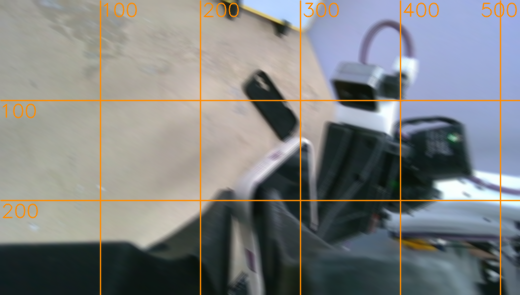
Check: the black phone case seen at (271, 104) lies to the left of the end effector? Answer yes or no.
No.
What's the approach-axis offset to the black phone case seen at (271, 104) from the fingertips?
36.4 centimetres.
